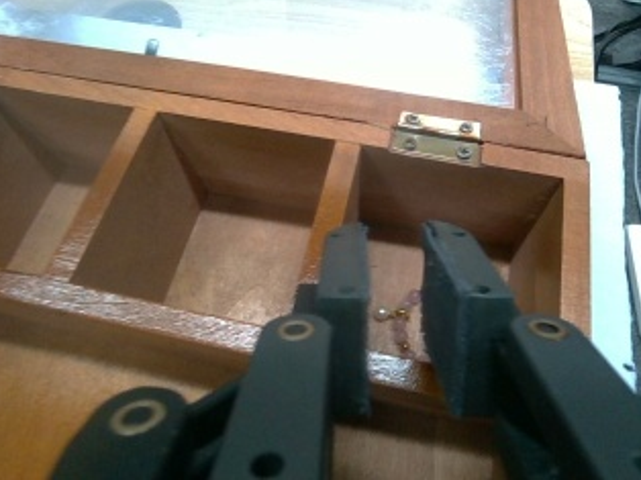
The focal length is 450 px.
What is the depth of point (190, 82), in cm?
14.2
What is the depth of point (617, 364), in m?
0.15
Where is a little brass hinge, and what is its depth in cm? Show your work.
Pixel: (439, 137)
Endpoints: (392, 131), (480, 144)
Apparent span = √((480 − 392)² + (144 − 131)²) = 89 px
Real span ≈ 2.6 cm
Depth = focal length × real span ÷ apparent span = 450 × 2.6 ÷ 89 = 13.1 cm
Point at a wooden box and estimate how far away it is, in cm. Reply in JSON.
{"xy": [143, 180], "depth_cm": 13.4}
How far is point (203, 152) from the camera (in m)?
0.15
